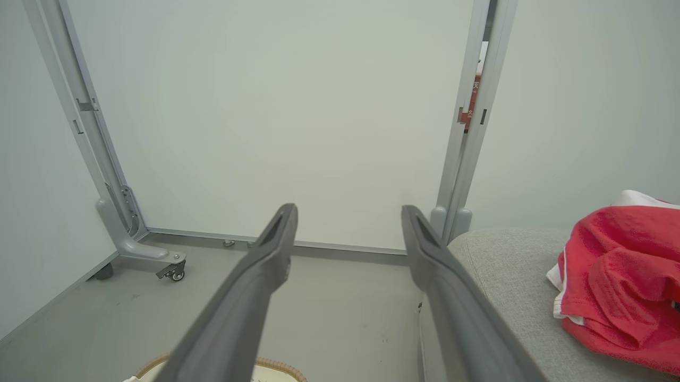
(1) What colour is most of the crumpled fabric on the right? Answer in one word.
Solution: Red
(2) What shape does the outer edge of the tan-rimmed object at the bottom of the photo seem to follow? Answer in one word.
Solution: Round
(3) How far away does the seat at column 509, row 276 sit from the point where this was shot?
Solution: 0.335m
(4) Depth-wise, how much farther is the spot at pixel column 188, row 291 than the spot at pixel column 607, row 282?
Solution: 0.507m
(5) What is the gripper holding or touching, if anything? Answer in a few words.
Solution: Nothing, it looks empty
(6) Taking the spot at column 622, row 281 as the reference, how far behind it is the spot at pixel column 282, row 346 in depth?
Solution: 0.379m
